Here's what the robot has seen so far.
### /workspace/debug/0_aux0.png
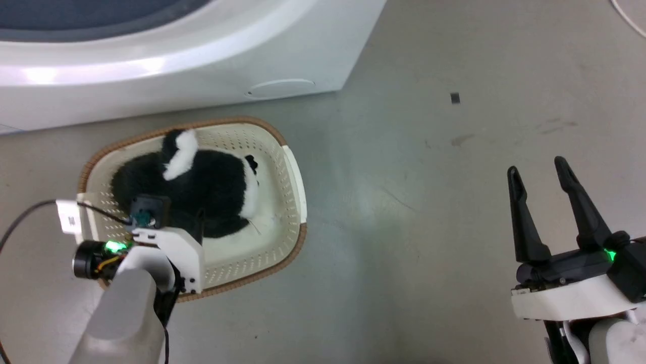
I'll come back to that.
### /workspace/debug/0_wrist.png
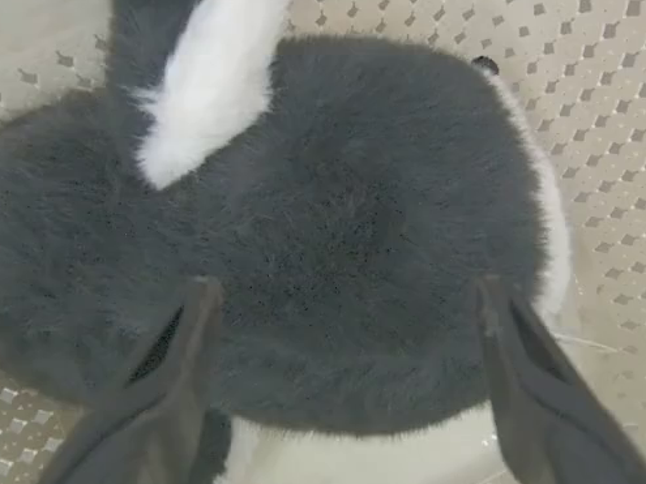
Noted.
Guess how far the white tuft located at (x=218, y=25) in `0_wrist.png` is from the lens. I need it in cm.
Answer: 17.1
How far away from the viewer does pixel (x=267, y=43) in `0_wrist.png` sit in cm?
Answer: 18.1
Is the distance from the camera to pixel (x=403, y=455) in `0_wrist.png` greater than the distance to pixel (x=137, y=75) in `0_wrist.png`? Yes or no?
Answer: Yes.
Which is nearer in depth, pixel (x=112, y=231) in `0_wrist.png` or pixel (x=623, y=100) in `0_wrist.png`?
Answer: pixel (x=112, y=231) in `0_wrist.png`
